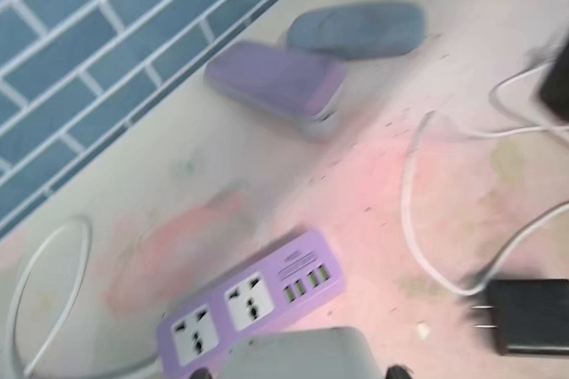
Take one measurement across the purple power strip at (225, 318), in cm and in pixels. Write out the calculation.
True size ≈ 15.4 cm
Edge pixels: (160, 358), (333, 254)
Size in pixels = √((333 - 160)² + (358 - 254)²) = 202 px
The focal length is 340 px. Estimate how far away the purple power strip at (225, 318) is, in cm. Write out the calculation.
Distance = focal length × true size / size in pixels = 340 × 15.4 / 202 = 25.9 cm
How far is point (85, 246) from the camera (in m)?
0.364
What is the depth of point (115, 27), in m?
0.376
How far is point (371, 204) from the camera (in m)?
0.321
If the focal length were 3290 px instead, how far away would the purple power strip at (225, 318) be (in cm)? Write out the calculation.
Distance = focal length × true size / size in pixels = 3290 × 15.4 / 202 = 250.8 cm
